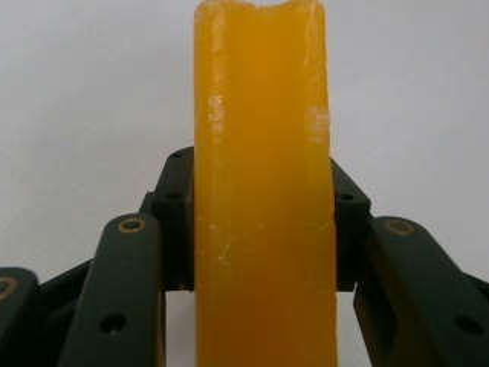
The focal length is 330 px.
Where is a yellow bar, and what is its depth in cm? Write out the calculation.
Location: (266, 311)
Endpoints: (196, 183), (332, 183)
Apparent size = 332 − 196 = 136 px
Physical size ≈ 3.2 cm
Depth = focal length × physical size / apparent size = 330 × 3.2 / 136 = 7.8 cm
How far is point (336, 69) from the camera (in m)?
0.192
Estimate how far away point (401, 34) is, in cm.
19.9
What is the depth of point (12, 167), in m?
0.170
